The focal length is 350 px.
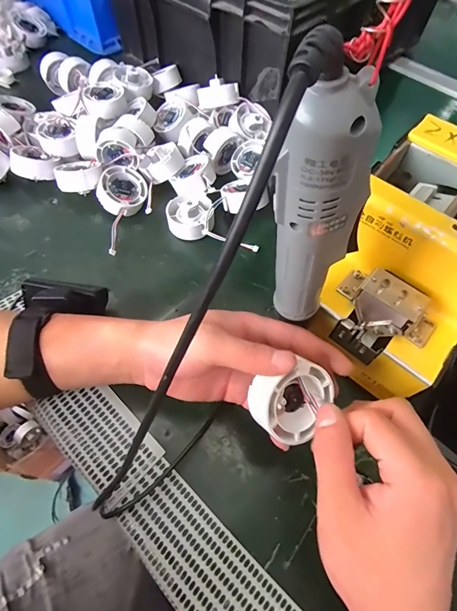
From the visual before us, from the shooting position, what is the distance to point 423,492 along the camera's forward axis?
0.601 feet

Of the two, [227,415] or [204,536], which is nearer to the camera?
[204,536]

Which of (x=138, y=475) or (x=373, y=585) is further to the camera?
(x=138, y=475)

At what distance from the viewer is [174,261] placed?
0.39 metres

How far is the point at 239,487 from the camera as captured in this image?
29.1 centimetres

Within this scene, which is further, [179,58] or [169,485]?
[179,58]

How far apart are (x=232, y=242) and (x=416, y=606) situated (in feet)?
0.63

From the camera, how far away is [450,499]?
18.8 cm

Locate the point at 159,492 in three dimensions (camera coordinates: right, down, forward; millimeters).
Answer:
(-53, 142, 281)

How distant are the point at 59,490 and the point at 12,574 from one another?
2.042ft

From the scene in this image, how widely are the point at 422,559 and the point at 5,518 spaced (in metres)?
1.08

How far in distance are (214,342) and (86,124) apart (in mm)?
369

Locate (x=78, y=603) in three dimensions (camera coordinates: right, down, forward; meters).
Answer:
(-0.157, 0.309, 0.391)

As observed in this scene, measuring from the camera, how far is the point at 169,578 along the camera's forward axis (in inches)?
10.32

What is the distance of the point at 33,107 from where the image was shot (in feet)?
1.55

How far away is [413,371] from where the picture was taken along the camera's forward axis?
0.26 metres

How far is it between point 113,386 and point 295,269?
0.598 ft

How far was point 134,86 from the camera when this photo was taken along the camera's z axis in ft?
1.56

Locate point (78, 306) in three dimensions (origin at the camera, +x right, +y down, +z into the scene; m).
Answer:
(-0.133, -0.001, 0.314)

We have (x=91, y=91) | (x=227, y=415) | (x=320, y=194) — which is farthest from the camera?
(x=91, y=91)

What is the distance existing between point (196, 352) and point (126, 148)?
1.013ft

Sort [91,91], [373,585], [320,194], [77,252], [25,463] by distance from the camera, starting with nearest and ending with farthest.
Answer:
[320,194]
[373,585]
[77,252]
[91,91]
[25,463]

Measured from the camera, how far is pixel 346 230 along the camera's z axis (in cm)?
17.7
